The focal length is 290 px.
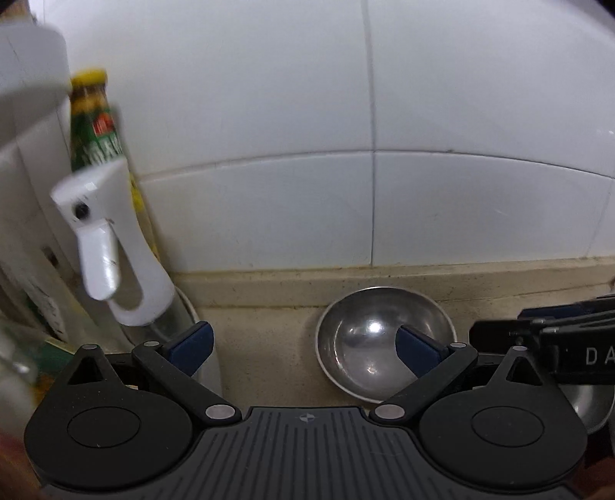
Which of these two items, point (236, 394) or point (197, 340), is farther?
point (236, 394)

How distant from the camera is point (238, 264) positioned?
31.5cm

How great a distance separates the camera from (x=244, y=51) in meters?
0.183

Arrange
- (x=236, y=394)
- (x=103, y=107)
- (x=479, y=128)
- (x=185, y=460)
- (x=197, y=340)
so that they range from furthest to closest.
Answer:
(x=236, y=394) > (x=479, y=128) > (x=103, y=107) > (x=197, y=340) > (x=185, y=460)

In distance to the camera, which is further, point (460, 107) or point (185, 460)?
point (460, 107)

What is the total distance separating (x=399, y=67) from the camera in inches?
7.07

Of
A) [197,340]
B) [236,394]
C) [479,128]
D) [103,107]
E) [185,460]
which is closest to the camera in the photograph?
[185,460]

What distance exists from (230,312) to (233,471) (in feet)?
0.981

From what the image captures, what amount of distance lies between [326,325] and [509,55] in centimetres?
28.8

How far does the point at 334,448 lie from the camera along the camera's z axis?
0.159ft

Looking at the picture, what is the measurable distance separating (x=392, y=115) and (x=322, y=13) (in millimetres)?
102

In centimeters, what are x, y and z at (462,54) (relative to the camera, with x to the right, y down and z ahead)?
(12.4, -16.4, 16.1)

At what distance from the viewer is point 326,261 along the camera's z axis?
0.986ft

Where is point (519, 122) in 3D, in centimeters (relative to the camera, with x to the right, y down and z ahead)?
(18.9, -12.2, 18.3)

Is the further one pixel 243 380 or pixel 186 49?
pixel 243 380

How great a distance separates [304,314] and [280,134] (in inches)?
7.43

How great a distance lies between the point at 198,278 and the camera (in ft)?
1.059

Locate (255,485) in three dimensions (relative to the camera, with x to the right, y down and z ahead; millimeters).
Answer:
(-9, 39, 38)

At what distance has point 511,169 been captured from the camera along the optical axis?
0.690 feet

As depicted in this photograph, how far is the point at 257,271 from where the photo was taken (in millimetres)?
318

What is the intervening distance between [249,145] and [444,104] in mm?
169

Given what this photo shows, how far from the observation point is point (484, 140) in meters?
0.201

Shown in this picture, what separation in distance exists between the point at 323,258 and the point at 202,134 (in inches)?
6.68
